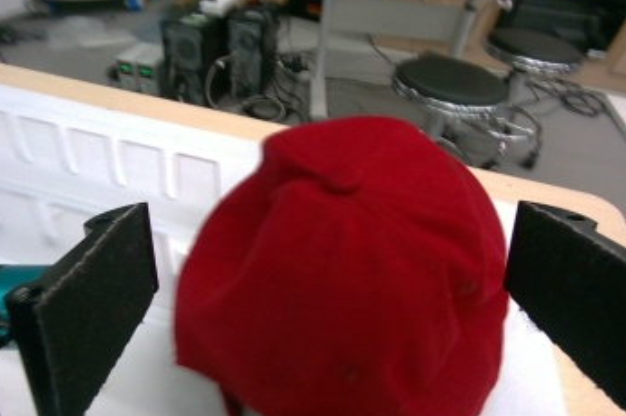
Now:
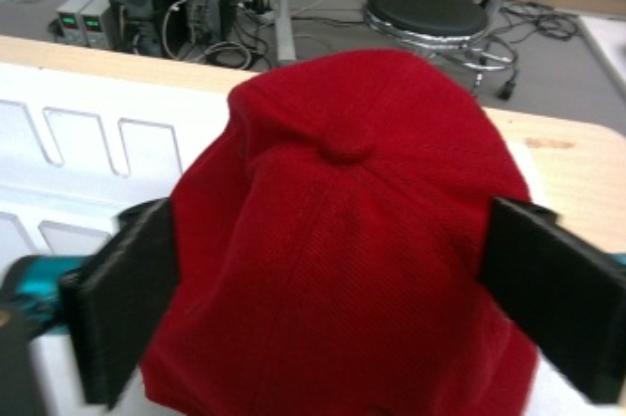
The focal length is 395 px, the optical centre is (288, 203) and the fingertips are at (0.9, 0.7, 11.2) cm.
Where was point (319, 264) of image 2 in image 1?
[312, 261]
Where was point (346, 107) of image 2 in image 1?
[346, 156]
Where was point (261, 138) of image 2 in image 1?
[283, 174]
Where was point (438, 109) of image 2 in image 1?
[416, 163]
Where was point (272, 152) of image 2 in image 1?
[290, 184]
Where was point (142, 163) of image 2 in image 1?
[189, 189]
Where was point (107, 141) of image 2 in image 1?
[165, 170]
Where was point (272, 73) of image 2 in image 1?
[297, 128]
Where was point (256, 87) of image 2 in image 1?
[282, 138]
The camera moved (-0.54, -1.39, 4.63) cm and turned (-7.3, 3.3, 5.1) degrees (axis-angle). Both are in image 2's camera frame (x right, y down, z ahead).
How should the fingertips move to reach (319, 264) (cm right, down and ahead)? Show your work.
In image 1: (312, 261)
Lens distortion: small
Without the rotation = (312, 261) rotated by (7.3, -3.3, -5.1) degrees = (292, 209)
Shift in y = 209 − 264 = -55 px
Pixels from centre = 209 − 203 = 6 px
Depth = (focal length × move down − pixels from centre × move ahead) ÷ shift = (395 × (-1.39) − 6 × 4.63) ÷ (-55) = (-549.05 − 27.78) ÷ (-55) = -576.83 ÷ (-55) = 10.5 cm
Right of the camera = (x − centre x) × depth ÷ focal length = (319 − 288) × 10.5 ÷ 395 = 0.8 cm
Down from the camera = (y − centre y) × depth ÷ focal length = (264 − 203) × 10.5 ÷ 395 = 1.6 cm
From the fingertips = (right, down, depth) − fingertips = (0.8, 1.6, 10.5) − (0.9, 0.7, 11.2) = (-0.1, 0.9, -0.7) cm
Between the fingers? yes
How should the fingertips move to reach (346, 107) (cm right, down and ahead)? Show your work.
In image 1: (346, 156)
Lens distortion: small
Without the rotation = (346, 156) rotated by (7.3, -3.3, -5.1) degrees = (317, 100)
Shift in x = 317 − 346 = -29 px
Pixels from centre = 317 − 288 = 29 px
Depth = (focal length × move right − pixels from centre × move ahead) ÷ shift = (395 × (-0.54) − 29 × 4.63) ÷ (-29) = (-213.3 − 134.27) ÷ (-29) = -347.57 ÷ (-29) = 12.0 cm
Right of the camera = (x − centre x) × depth ÷ focal length = (346 − 288) × 12.0 ÷ 395 = 1.8 cm
Down from the camera = (y − centre y) × depth ÷ focal length = (107 − 203) × 12.0 ÷ 395 = -2.9 cm
From the fingertips = (right, down, depth) − fingertips = (1.8, -2.9, 12.0) − (0.9, 0.7, 11.2) = (0.9, -3.6, 0.8) cm
Between the fingers? no
